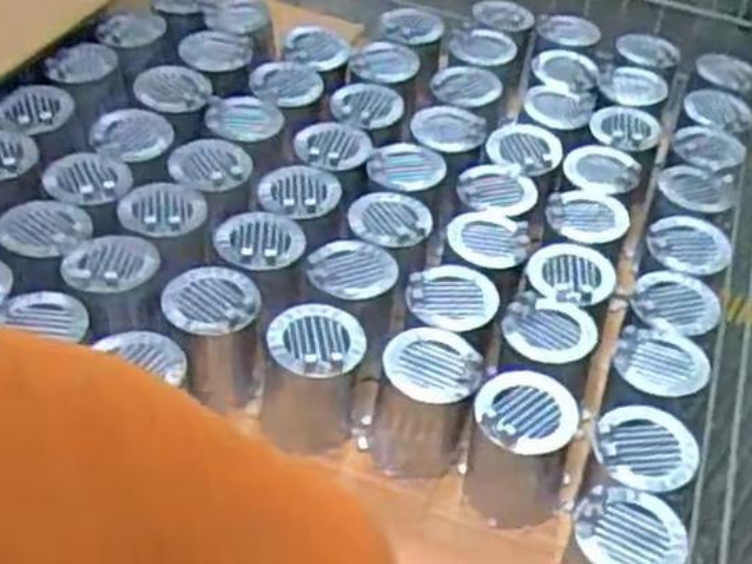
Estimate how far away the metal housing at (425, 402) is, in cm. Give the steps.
Opposite edges: (438, 328), (414, 478)
Actual size ~ 14.1 cm
Size in pixels = sqrt((438 - 414)**2 + (478 - 328)**2) = 152 px
Focal length ~ 980 px
Depth = focal length * actual size / size in pixels = 980 * 14.1 / 152 = 90.9 cm
